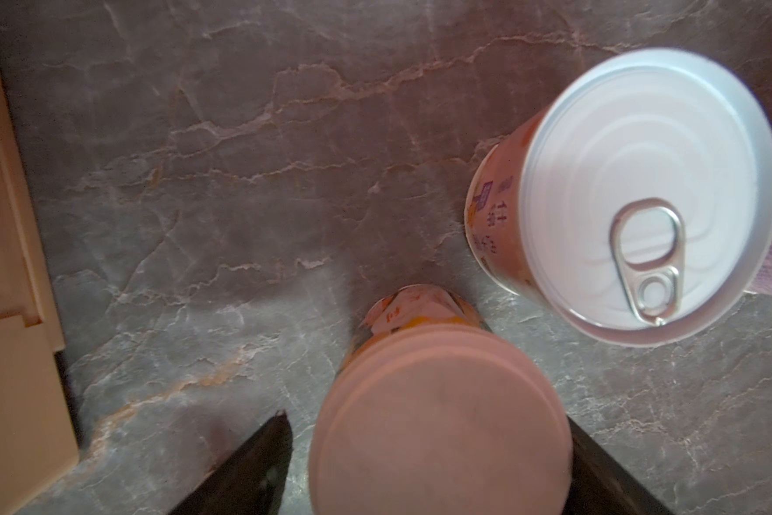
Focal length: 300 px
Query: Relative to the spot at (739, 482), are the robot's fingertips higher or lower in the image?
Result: higher
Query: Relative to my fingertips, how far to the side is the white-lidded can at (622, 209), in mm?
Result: right by 57 millimetres
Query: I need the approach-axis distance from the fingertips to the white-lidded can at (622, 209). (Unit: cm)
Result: 1.7 centimetres
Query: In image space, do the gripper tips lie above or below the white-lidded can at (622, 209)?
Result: below
